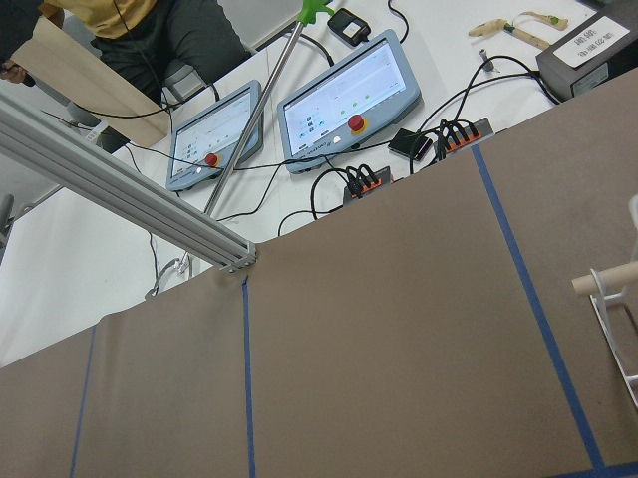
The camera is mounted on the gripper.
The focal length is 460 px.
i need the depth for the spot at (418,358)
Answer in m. approximately 0.538 m
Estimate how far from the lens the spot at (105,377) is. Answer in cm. approximately 84.7 cm
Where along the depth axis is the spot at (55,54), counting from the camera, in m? approximately 1.092 m
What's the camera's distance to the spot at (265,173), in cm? approximately 100.4 cm
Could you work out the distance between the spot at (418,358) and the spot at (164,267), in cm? approximately 69.8 cm
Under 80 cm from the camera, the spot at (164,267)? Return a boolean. false
